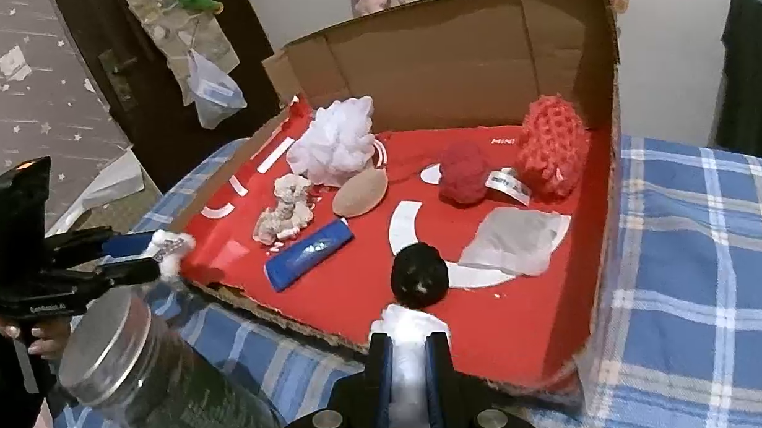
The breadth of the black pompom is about 0.034 m.
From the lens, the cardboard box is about 0.315 m away.
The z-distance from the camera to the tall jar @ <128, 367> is 0.113 m.
